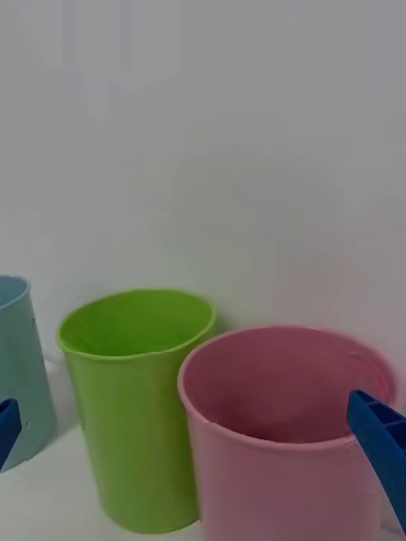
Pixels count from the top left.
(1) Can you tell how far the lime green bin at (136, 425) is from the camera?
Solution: The lime green bin at (136, 425) sits about 40.0 centimeters away.
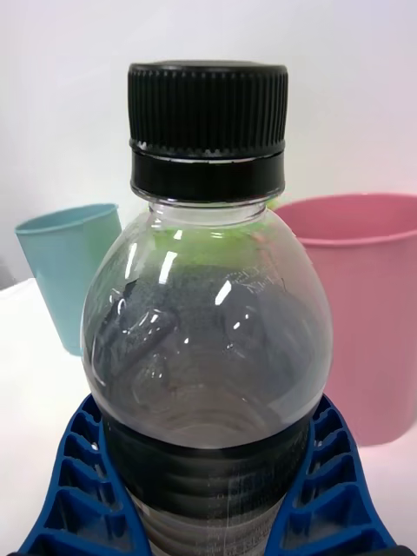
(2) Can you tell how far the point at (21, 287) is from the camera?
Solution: The point at (21, 287) sits about 97.4 centimeters away.
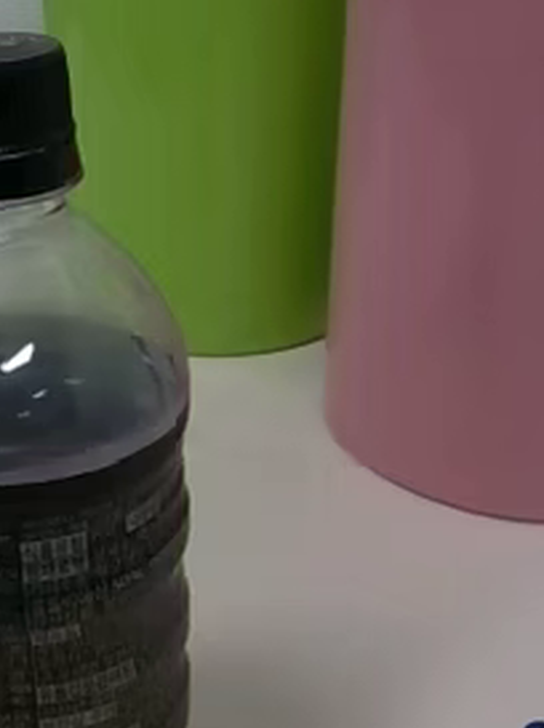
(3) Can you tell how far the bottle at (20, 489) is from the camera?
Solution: The bottle at (20, 489) sits about 17.2 centimeters away.
